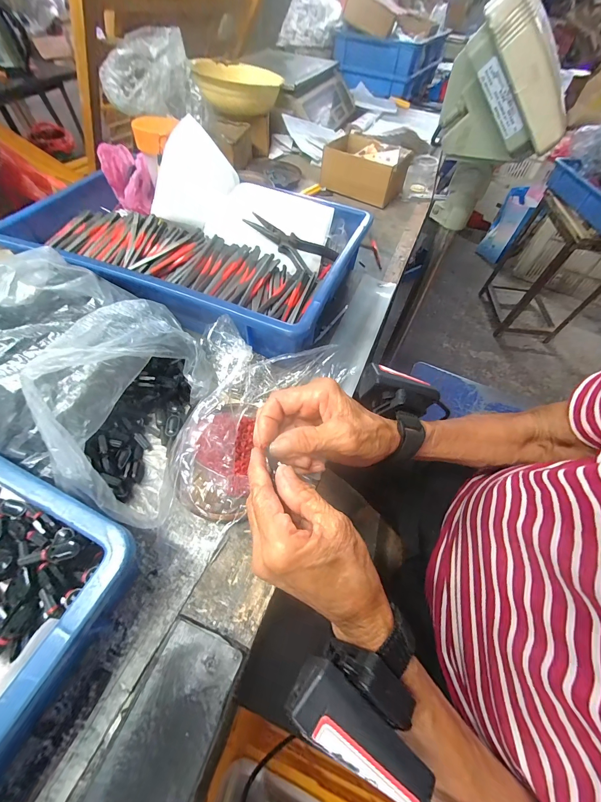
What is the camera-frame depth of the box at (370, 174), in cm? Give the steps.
Opposite edges: (323, 152), (404, 180)
Real span parallel to the image plane ≈ 17.4 cm
Span in the image = √((404 − 323)² + (180 − 152)²) = 86 px
Focal length ≈ 300 px
Depth = focal length × real span ÷ span in the image = 300 × 17.4 ÷ 86 = 60.7 cm
